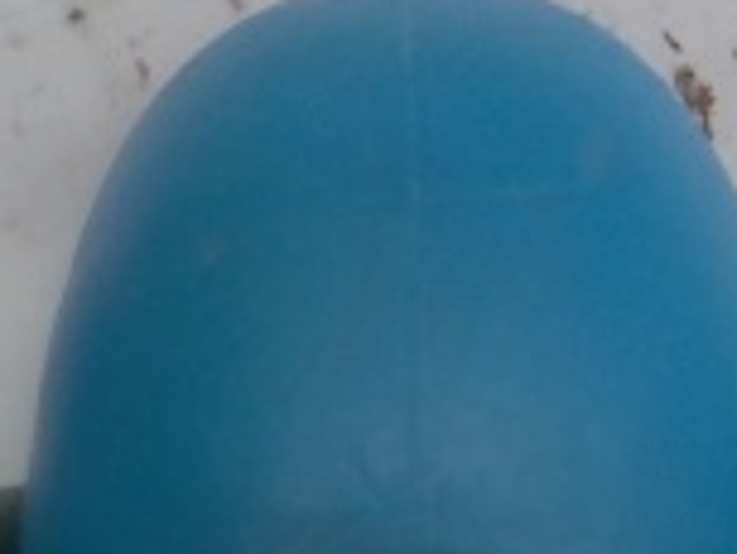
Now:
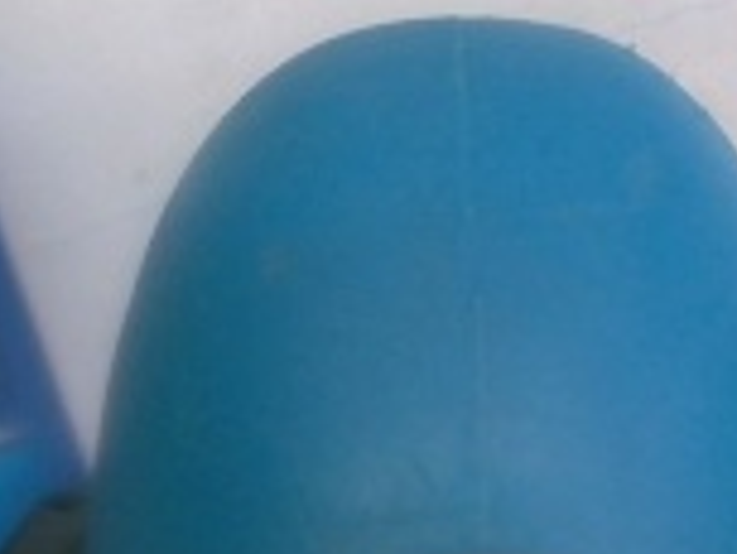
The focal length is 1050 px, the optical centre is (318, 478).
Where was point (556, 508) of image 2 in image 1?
moved
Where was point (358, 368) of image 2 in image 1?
moved
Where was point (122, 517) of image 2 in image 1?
on the gripper
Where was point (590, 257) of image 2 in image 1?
moved
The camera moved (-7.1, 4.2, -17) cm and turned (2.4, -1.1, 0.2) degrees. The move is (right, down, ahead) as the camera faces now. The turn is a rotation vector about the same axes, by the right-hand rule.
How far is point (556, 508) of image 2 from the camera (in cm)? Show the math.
Same point in image 1: it moved, so can't triangulate
Depth by eye ~ 7.1 cm
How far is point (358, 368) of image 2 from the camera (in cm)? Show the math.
Same point in image 1: it moved, so can't triangulate
Depth by eye ~ 7.5 cm
